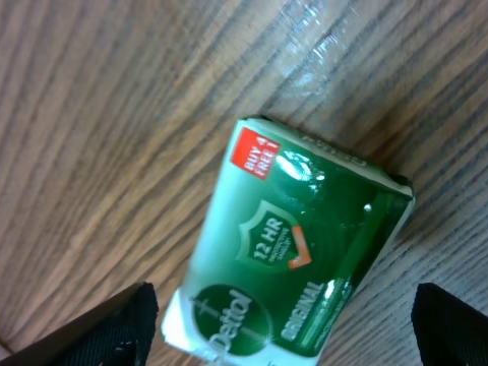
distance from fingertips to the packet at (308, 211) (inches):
1
